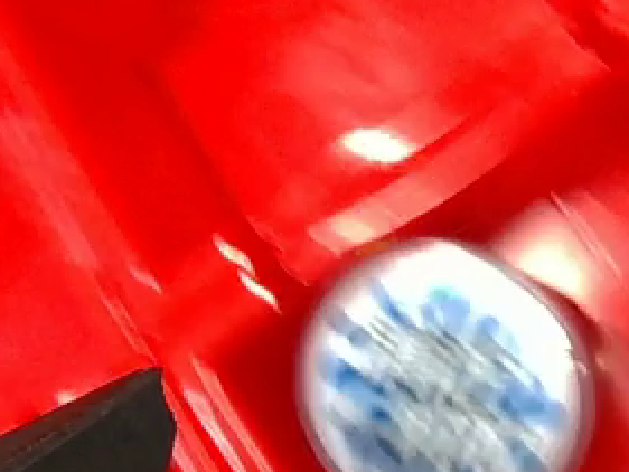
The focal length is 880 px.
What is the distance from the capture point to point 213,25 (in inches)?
11.67

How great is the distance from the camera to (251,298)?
202 millimetres

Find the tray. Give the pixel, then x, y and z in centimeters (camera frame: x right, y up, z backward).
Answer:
(54, 309), at (-8.5, -2.5, -30.6)

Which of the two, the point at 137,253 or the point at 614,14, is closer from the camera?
the point at 614,14

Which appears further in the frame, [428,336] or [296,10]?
[296,10]

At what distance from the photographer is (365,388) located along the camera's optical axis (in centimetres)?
19.4

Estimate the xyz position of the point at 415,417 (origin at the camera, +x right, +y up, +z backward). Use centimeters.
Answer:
(2.2, -4.0, -19.0)

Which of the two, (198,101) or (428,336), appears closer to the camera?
(428,336)

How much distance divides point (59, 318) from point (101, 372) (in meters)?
0.02

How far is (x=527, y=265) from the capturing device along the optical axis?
0.25 metres

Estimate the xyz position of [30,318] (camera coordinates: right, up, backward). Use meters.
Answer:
(-0.093, -0.028, -0.309)

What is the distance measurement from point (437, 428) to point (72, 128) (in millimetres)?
117

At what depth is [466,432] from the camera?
18.6 centimetres

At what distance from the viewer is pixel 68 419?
0.401 feet

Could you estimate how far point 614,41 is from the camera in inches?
7.09

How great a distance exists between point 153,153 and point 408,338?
4.10 inches

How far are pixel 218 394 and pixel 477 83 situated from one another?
0.297 feet

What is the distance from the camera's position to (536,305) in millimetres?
183
